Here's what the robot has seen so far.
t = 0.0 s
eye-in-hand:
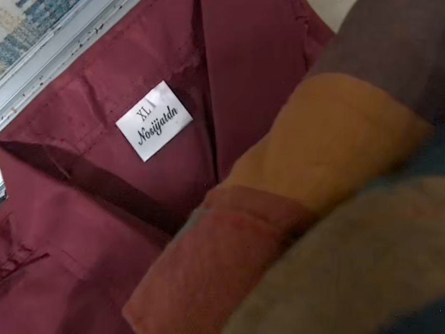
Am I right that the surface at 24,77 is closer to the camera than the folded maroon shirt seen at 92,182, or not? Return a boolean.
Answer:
False
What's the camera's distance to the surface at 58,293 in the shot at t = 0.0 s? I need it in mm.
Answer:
179mm
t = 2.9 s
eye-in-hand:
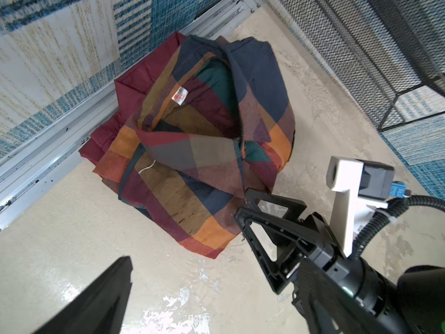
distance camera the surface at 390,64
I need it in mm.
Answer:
394mm
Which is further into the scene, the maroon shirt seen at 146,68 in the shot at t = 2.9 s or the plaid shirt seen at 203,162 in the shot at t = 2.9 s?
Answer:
The maroon shirt
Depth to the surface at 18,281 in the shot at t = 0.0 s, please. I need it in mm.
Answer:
181mm
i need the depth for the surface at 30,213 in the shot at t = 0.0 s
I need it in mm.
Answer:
168mm
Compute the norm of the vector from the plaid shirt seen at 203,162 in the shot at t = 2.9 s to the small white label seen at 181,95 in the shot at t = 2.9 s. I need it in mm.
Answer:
88mm
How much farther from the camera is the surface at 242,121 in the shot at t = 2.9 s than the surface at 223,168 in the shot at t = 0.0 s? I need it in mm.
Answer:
57mm
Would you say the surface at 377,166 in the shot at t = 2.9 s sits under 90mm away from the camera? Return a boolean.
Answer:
False
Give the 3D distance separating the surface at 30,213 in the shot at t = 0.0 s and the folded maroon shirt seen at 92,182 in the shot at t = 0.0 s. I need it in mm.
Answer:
31mm
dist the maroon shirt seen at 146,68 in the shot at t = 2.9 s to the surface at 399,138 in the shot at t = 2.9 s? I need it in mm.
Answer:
640mm
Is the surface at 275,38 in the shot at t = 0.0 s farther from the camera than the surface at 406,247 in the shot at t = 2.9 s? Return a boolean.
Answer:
False
